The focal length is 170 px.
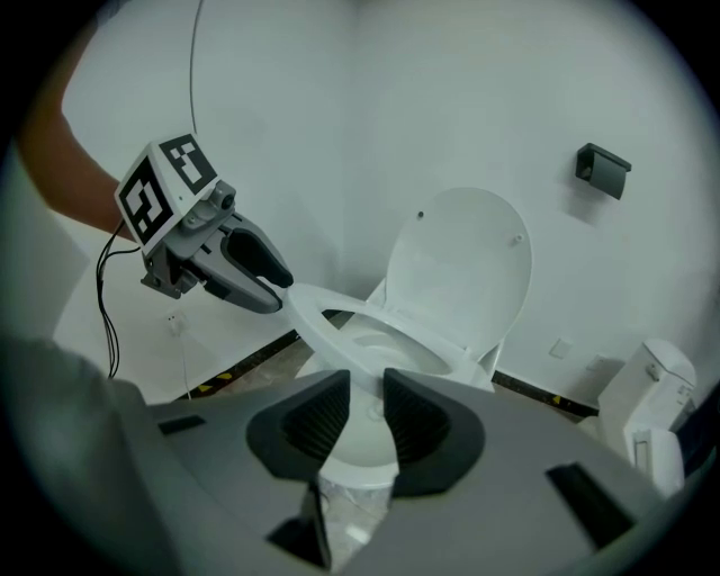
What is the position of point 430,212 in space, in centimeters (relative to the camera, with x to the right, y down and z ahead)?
(17.9, -20.1, 41.5)

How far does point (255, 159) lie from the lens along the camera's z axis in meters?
0.482

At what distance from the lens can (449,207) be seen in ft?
1.242

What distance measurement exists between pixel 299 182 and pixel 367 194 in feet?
1.099

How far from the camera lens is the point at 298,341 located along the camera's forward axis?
0.884m

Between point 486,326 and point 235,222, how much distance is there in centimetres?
51.5

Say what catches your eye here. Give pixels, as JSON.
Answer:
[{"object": "seat", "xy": [325, 331]}]

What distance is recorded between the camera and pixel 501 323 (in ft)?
1.055

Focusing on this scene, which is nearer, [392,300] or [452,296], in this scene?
[452,296]

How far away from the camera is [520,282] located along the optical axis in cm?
28.6

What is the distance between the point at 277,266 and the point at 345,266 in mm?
910

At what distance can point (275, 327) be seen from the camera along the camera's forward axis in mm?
786

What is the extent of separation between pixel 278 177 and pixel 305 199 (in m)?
0.167

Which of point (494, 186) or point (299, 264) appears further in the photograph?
point (299, 264)

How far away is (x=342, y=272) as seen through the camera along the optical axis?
3.711ft

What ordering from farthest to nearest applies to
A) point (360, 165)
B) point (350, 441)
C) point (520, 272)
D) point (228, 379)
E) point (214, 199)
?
point (360, 165) > point (228, 379) > point (350, 441) > point (520, 272) > point (214, 199)

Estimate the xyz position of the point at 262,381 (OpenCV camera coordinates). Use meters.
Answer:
(-0.449, 0.425, 0.635)

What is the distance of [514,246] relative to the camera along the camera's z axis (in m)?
0.290
